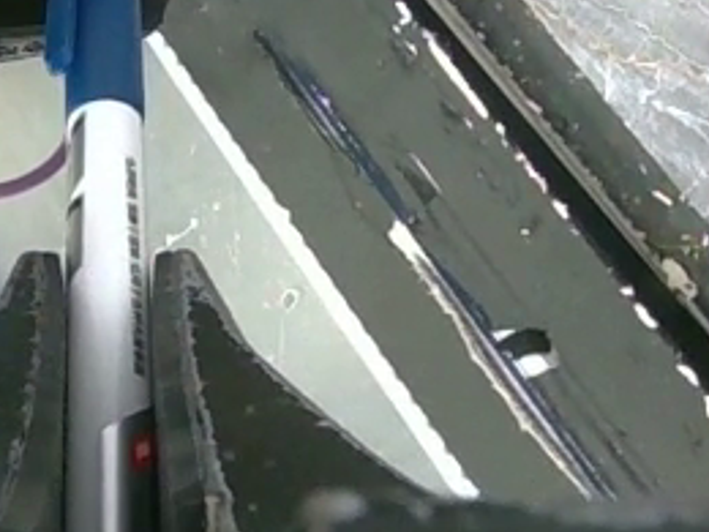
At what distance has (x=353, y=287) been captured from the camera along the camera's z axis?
1.582ft

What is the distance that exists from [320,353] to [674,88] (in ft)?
0.676

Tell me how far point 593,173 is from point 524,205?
24mm

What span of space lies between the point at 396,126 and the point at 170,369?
1.111 feet

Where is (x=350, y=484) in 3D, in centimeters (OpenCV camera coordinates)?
(-0.1, 1.4, 8.3)

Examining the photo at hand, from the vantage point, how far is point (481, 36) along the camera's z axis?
1.332 ft

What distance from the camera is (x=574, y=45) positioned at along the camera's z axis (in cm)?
37.6

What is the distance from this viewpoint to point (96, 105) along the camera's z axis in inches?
5.97

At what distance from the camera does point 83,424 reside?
0.364ft

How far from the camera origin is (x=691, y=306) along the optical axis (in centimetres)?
39.3

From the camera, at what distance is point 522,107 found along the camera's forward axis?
408mm

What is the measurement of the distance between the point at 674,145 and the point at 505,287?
87 millimetres

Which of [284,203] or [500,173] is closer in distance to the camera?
[500,173]

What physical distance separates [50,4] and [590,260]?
0.266 metres

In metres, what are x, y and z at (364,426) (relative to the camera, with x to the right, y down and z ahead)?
(0.001, 0.066, 0.509)

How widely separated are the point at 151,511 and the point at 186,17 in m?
0.414

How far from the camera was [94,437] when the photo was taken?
0.110 meters

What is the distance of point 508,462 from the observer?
45.4 cm

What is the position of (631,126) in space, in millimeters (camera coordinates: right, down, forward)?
(81, -43, 373)
